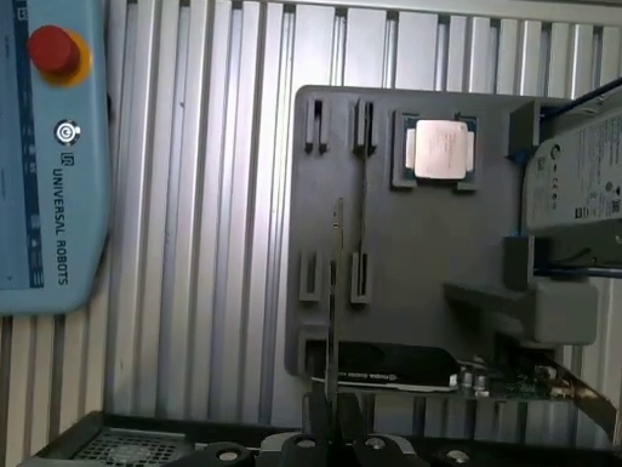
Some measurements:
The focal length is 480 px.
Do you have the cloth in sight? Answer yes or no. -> No
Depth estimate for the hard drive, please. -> About 0.276 m
